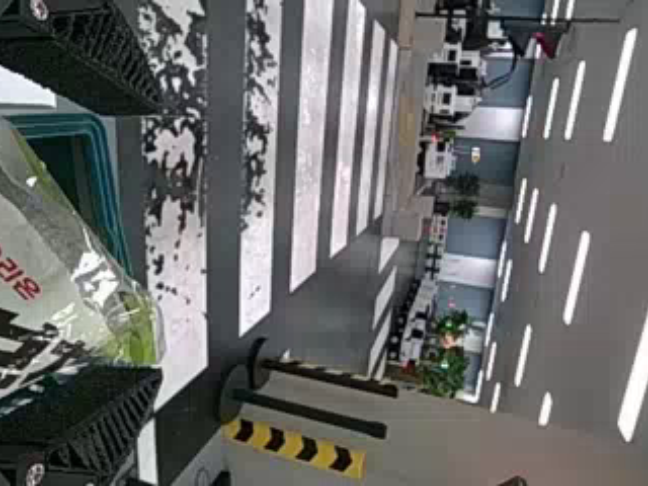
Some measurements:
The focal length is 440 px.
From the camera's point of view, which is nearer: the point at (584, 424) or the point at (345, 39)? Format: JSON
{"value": "point at (345, 39)"}
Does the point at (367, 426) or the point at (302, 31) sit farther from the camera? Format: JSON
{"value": "point at (302, 31)"}
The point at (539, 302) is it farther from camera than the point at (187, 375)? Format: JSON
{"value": true}
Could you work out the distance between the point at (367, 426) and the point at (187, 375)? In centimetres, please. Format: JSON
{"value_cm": 92}
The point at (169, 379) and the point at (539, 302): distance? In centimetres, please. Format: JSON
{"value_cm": 744}
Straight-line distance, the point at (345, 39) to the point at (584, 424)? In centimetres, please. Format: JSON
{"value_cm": 458}
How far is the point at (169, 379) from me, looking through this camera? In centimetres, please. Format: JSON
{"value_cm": 190}
